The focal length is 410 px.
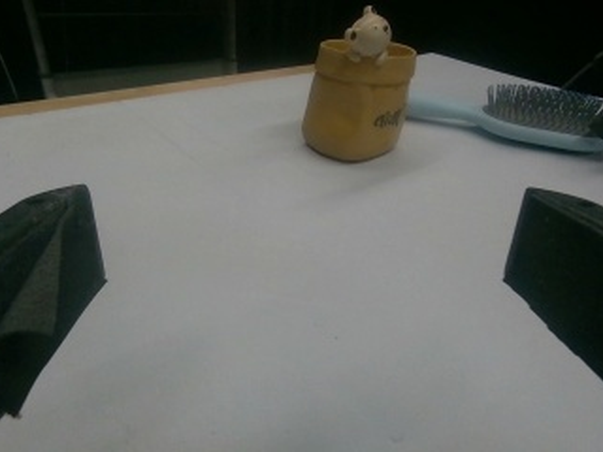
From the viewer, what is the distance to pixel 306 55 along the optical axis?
196.6cm

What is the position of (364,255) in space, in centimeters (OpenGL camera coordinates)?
(3.4, -1.6, -22.5)

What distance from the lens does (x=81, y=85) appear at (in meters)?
1.510

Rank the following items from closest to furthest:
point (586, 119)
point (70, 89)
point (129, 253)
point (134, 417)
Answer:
1. point (134, 417)
2. point (129, 253)
3. point (586, 119)
4. point (70, 89)

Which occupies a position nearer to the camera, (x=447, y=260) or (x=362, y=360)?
(x=362, y=360)

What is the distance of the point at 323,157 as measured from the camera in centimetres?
32.5

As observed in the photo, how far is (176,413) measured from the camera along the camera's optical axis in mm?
140

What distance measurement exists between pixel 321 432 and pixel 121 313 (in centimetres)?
9.7

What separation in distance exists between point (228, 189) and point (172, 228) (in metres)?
0.056

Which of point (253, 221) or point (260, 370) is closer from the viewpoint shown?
point (260, 370)

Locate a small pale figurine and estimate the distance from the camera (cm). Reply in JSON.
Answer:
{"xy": [368, 34], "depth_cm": 26.3}

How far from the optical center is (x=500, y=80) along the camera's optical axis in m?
0.576

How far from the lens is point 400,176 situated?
30.9 centimetres

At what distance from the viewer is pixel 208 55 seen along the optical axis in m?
1.749

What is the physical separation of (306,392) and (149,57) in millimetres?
1754

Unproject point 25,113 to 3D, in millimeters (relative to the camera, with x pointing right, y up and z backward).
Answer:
(-245, 99, -350)

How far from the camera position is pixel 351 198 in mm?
274

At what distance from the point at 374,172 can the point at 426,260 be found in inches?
4.12
